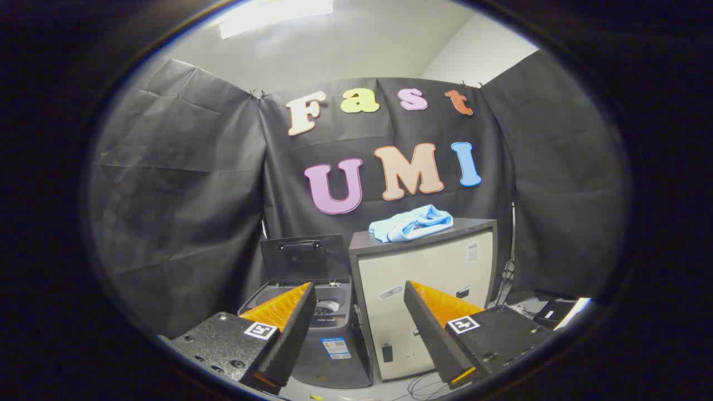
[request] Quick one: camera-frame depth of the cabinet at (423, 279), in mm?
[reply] 369 millimetres
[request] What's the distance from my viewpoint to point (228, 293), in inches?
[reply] 20.2 inches
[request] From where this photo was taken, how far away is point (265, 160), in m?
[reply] 0.876 metres
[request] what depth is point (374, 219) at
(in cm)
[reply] 89.6 centimetres
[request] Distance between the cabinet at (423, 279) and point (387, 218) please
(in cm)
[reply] 53.7 centimetres
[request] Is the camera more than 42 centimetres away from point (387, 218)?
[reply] Yep
